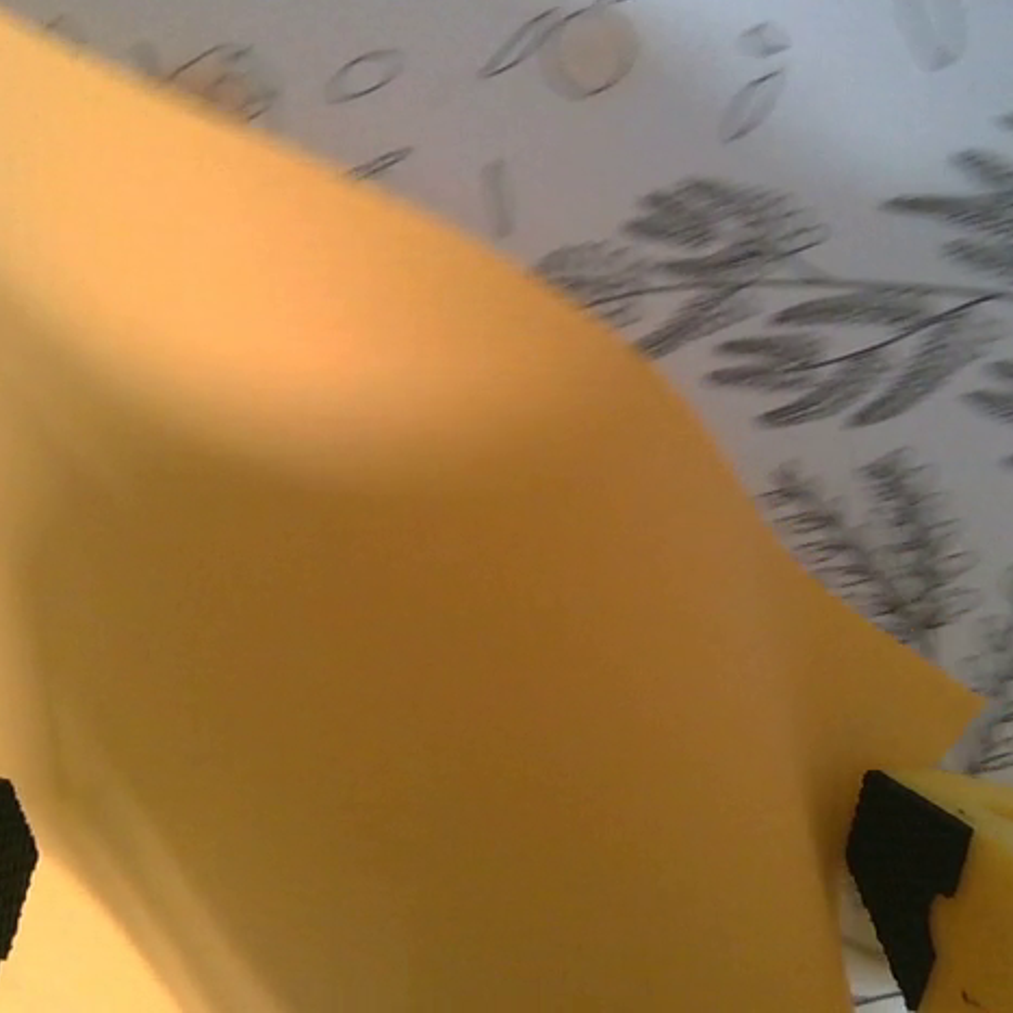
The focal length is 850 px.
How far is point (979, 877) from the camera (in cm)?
7.3
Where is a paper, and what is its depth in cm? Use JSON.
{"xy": [187, 493], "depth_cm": 10.6}
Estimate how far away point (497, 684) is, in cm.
10.0
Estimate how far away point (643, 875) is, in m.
0.099
